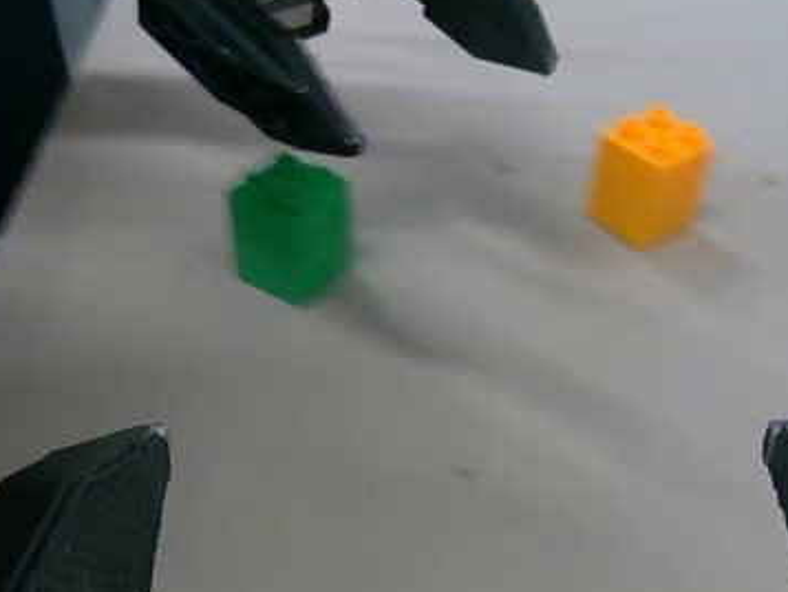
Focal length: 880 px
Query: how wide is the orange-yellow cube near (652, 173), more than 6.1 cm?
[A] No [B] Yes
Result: A
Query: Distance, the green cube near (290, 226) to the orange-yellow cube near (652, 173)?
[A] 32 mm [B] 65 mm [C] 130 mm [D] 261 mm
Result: C
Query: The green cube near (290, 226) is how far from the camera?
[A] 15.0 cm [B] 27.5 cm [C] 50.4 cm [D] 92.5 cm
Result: B
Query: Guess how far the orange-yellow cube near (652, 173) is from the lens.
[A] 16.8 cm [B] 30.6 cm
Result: B
